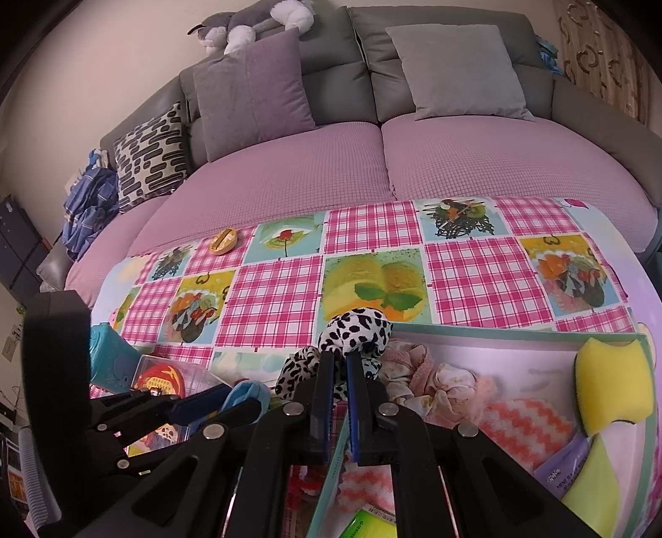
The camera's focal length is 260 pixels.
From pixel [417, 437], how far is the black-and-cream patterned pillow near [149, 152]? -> 45.9 in.
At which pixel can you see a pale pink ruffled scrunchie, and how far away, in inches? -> [420, 370], 6.6 in
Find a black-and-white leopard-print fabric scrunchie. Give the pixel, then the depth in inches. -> [353, 334], 5.2 in
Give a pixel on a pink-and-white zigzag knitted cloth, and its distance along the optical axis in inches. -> [522, 420], 4.8 in
